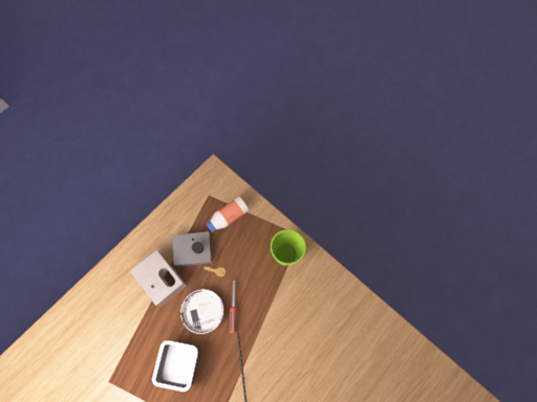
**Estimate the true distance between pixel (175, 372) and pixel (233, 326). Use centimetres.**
About 16.6 cm

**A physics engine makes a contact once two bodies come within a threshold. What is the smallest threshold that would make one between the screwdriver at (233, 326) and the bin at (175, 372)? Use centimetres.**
About 7.5 cm

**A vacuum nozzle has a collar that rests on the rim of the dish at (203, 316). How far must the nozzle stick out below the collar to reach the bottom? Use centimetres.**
About 2.0 cm

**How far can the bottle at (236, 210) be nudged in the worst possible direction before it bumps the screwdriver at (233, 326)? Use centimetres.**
About 13.0 cm

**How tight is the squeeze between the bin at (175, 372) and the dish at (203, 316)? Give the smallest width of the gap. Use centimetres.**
About 2.6 cm

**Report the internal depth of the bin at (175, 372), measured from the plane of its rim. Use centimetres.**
About 5.6 cm

